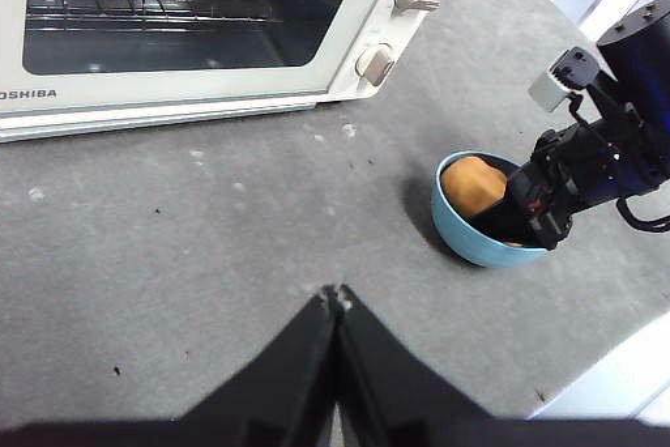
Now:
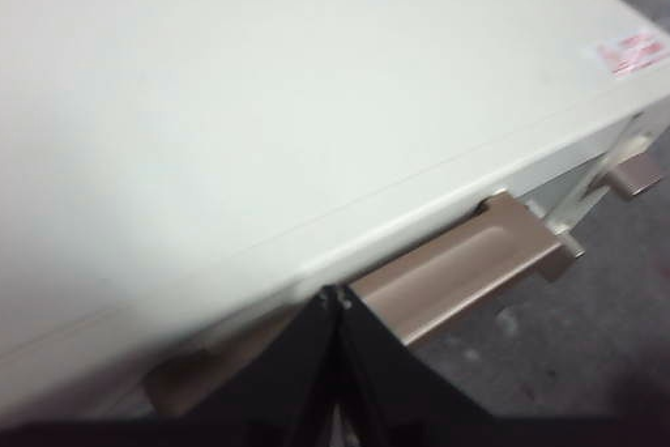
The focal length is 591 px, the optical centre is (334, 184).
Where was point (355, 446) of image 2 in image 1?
on the gripper
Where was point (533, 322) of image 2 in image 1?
[364, 133]
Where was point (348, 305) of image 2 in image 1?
on the gripper
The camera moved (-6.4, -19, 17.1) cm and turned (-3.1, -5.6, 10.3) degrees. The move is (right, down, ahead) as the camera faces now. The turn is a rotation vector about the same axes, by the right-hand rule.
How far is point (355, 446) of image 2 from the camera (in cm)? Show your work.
Same point in image 1: it moves with the camera, so can't triangulate
Estimated depth ≈ 10.0 cm
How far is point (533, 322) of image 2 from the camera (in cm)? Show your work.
Same point in image 1: (364, 133)
Lens distortion: small
Without the rotation = (364, 133) rotated by (3.1, 5.6, -10.3) degrees = (410, 90)
Disparity in y = 90 - 322 = -232 px
Pixels from centre = 90 - 184 = -94 px
Depth = (focal length × move down - pixels from centre × move ahead) / disparity = (591 × (-19) - (-94) × 17.1) / (-232) = (-11229 - (-1607.4)) / (-232) = -9621.6 / (-232) = 41.5 cm
